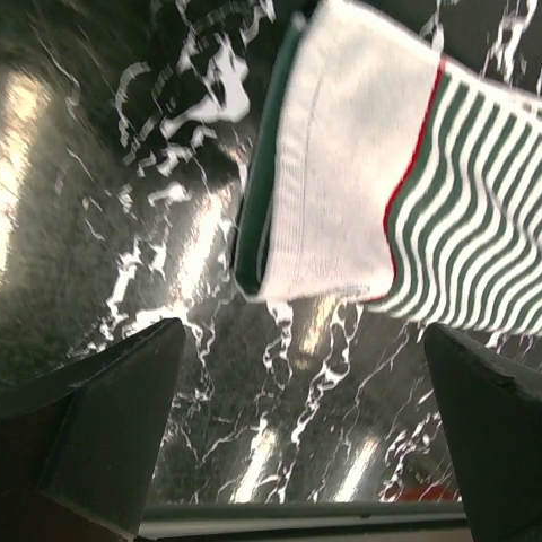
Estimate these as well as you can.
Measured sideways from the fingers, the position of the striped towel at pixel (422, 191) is 76 mm right.
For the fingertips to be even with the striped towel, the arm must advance 150 mm.
